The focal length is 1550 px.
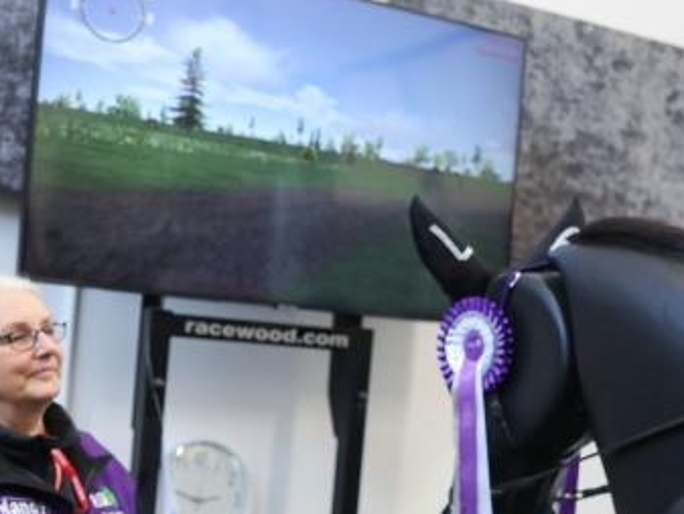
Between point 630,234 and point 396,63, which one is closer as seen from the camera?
point 630,234

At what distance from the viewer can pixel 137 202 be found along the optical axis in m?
3.07

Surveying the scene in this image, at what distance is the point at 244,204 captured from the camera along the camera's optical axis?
322 cm

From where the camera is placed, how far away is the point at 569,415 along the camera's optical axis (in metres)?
2.03

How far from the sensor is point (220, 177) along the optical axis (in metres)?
3.19

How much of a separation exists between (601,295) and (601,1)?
242 centimetres

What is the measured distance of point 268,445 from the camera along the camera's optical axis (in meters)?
3.59

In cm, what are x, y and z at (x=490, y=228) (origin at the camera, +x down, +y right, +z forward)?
(-7, 34, 357)

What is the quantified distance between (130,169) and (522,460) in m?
1.26

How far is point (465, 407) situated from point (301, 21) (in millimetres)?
1437

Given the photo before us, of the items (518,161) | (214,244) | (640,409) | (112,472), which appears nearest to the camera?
(640,409)

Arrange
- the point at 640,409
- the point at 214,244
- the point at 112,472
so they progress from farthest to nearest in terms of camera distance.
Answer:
the point at 214,244 > the point at 112,472 > the point at 640,409

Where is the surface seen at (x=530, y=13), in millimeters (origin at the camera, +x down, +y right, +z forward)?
(-619, 482, 3963)

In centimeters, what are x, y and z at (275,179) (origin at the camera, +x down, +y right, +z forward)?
(-16, -14, 326)

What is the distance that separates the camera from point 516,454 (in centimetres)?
208

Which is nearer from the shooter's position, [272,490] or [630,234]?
[630,234]

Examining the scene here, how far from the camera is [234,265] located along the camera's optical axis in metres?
3.20

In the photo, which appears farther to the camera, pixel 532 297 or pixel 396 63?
pixel 396 63

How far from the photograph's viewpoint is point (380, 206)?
134 inches

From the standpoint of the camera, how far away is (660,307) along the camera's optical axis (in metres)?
1.89

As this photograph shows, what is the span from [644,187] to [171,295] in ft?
5.12

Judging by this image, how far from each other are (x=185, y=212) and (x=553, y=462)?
1254 millimetres

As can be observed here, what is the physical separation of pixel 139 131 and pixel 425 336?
1.14 meters
